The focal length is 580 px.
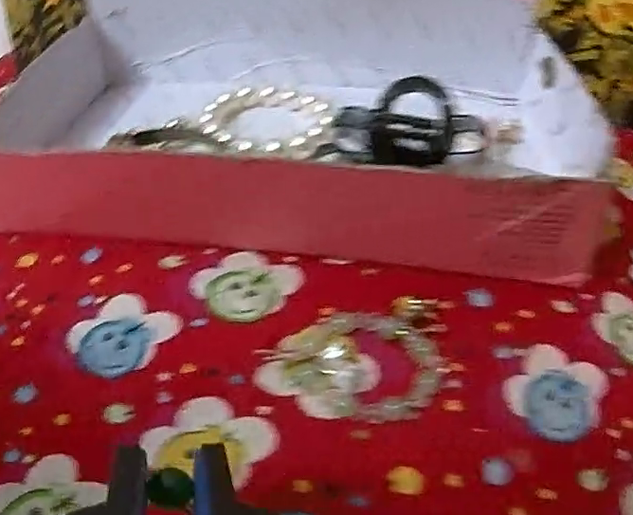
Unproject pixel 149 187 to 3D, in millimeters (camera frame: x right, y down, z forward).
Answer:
(-64, -28, 218)

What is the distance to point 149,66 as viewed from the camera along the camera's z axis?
0.36 metres

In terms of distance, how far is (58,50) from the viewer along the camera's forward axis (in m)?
0.30

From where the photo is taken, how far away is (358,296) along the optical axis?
8.75 inches

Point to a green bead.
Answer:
(166, 490)

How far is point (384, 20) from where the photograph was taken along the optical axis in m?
0.32

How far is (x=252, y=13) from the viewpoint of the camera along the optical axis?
0.33 metres

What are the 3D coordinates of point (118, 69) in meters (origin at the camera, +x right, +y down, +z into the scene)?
(-0.125, -0.128, 0.358)

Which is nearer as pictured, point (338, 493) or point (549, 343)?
point (338, 493)

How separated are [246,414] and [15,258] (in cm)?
13.3

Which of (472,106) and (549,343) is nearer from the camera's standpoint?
(549,343)

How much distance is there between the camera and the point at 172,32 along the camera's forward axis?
1.117ft

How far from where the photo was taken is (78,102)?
32.7cm

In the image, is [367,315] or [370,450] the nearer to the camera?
[370,450]

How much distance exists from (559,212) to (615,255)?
6.4 centimetres

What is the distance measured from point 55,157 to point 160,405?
0.356 feet

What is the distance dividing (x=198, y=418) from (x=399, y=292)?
0.09m

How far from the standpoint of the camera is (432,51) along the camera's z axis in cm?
33.4
